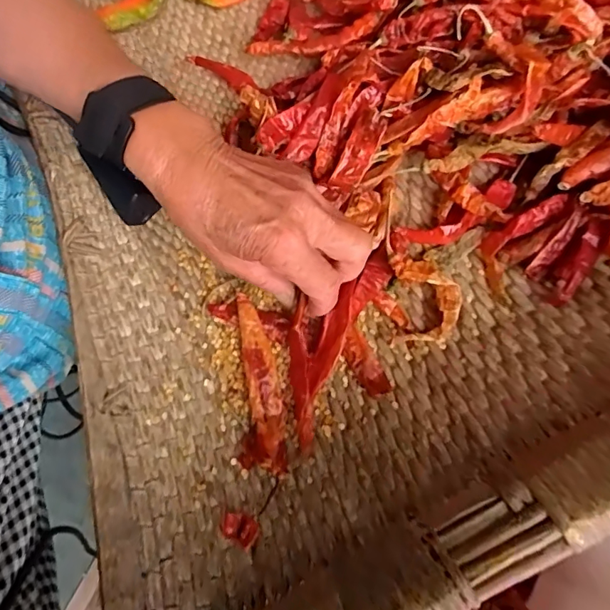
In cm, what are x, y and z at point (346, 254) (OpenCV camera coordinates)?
(2.1, -3.1, 26.7)

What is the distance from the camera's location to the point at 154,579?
0.261 m

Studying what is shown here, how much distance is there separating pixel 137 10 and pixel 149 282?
0.804 feet

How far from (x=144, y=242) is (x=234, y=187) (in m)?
0.107

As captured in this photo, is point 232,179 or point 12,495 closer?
point 232,179

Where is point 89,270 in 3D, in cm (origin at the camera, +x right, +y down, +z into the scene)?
(-14.7, -2.4, 29.4)

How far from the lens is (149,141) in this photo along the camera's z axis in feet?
0.767

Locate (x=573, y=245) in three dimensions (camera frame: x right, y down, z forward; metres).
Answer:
(0.167, -0.043, 0.329)

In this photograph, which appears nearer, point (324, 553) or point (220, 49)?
point (324, 553)

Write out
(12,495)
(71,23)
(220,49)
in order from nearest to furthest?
(71,23), (12,495), (220,49)

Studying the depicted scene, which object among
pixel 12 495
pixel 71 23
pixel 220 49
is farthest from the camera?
pixel 220 49

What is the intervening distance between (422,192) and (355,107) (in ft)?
0.265

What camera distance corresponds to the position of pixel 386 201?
12.85 inches

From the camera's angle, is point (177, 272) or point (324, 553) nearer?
point (324, 553)

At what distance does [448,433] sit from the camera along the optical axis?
29.3 cm

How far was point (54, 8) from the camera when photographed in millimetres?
229

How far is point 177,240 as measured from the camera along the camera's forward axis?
32.5cm

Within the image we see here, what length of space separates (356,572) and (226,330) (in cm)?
14.5

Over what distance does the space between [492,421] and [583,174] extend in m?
0.175

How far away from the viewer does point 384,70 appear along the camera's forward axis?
331 mm

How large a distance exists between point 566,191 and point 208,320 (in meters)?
0.252

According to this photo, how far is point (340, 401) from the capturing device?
0.311 meters

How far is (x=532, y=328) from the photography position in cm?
32.2
